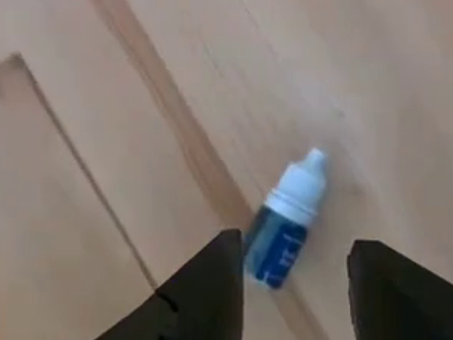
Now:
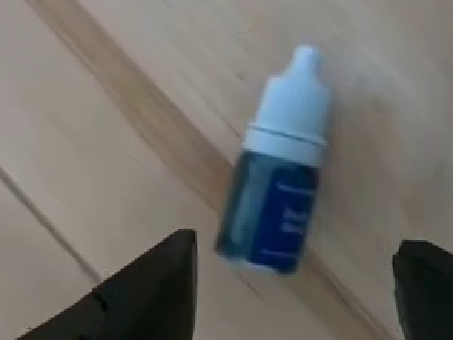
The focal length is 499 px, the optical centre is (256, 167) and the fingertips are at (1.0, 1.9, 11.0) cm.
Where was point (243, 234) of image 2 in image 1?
[254, 261]
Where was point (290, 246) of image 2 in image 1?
[281, 273]
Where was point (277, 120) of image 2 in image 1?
[290, 193]
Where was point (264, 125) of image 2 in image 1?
[281, 194]
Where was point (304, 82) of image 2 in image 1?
[313, 173]
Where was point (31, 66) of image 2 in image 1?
[128, 110]
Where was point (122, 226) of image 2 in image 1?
[168, 233]
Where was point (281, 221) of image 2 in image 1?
[280, 257]
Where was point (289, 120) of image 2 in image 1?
[298, 195]
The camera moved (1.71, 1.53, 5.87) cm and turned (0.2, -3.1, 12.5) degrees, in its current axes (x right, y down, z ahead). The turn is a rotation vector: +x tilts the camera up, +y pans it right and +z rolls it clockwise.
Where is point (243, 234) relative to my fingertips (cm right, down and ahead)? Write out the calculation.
Same point in image 1: (254, 261)
Lens distortion: small
Corrected for the turn = (254, 261) rotated by (-0.2, 3.1, -12.5) degrees = (301, 258)
Shift in x = 301 − 243 = 58 px
Pixels from centre = 301 − 256 = 45 px
Depth = (focal length × move right − pixels from centre × move ahead) ÷ shift = (499 × 1.71 − 45 × 5.87) ÷ 58 = (853.29 − 264.15) ÷ 58 = 589.14 ÷ 58 = 10.2 cm
Right of the camera = (x − centre x) × depth ÷ focal length = (243 − 256) × 10.2 ÷ 499 = -0.3 cm
Down from the camera = (y − centre y) × depth ÷ focal length = (234 − 167) × 10.2 ÷ 499 = 1.4 cm
Offset = (right, down, depth) − fingertips = (-0.3, 1.4, 10.2) − (1.0, 1.9, 11.0) = (-1.3, -0.5, -0.8) cm
Would the fingertips close on that exact spot? yes
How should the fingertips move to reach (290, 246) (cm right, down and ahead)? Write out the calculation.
Same point in image 1: (281, 273)
Lens distortion: small
Corrected for the turn = (281, 273) rotated by (-0.2, 3.1, -12.5) degrees = (331, 264)
Shift in x = 331 − 290 = 41 px
Pixels from centre = 331 − 256 = 75 px
Depth = (focal length × move right − pixels from centre × move ahead) ÷ shift = (499 × 1.71 − 75 × 5.87) ÷ 41 = (853.29 − 440.25) ÷ 41 = 413.04 ÷ 41 = 10.1 cm
Right of the camera = (x − centre x) × depth ÷ focal length = (290 − 256) × 10.1 ÷ 499 = 0.7 cm
Down from the camera = (y − centre y) × depth ÷ focal length = (246 − 167) × 10.1 ÷ 499 = 1.6 cm
Offset = (right, down, depth) − fingertips = (0.7, 1.6, 10.1) − (1.0, 1.9, 11.0) = (-0.3, -0.3, -0.9) cm
Would the fingertips close on that exact spot? yes
